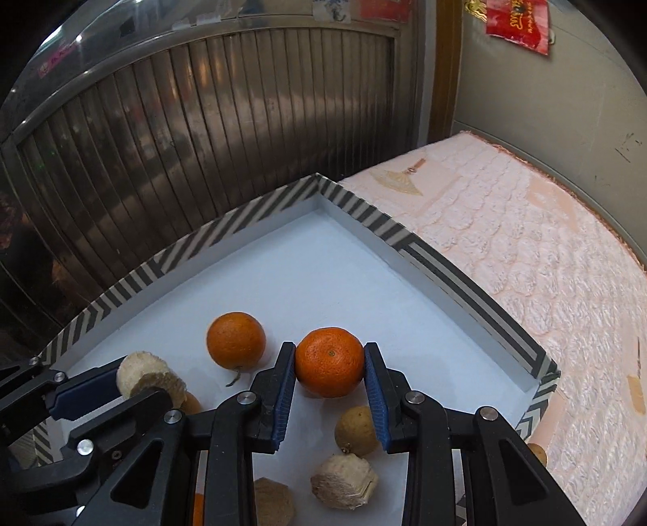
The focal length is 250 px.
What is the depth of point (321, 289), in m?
0.164
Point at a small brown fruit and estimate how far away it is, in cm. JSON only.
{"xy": [356, 437], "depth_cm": 9.3}
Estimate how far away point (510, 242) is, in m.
0.190
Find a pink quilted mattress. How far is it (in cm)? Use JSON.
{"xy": [533, 247], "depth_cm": 18.5}
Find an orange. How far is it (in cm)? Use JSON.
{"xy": [328, 358], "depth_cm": 10.3}
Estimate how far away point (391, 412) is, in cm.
7.1
